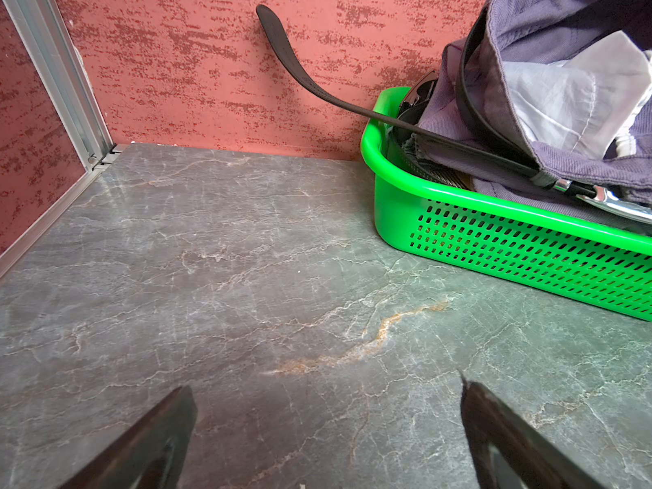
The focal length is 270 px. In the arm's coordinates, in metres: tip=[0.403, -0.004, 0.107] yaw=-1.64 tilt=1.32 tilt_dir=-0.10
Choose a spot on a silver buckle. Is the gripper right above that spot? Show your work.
Silver buckle: at (642, 212)
Going straight down, the gripper lands at: (308, 469)
Gap right in the image ≈ 0.210 m
Gap up in the image ≈ 0.112 m
Image right, in the arm's axes = (cos(yaw), sin(yaw)) = (cos(-1.64), sin(-1.64)) = (-0.069, -0.998)
Image up, in the arm's axes = (-sin(yaw), cos(yaw)) = (0.998, -0.069)
Move = gap right × image right + gap up × image up = 0.210 × (-0.069, -0.998) + 0.112 × (0.998, -0.069) = (0.097, -0.217) m
Goal = tip + move = (0.403, -0.004) + (0.097, -0.217) = (0.500, -0.221) m
Length of the move = √(0.097² + (-0.217)²) = 0.238 m
Lined up (within 0.02 m)? 0.238 ≥ 0.02, so no
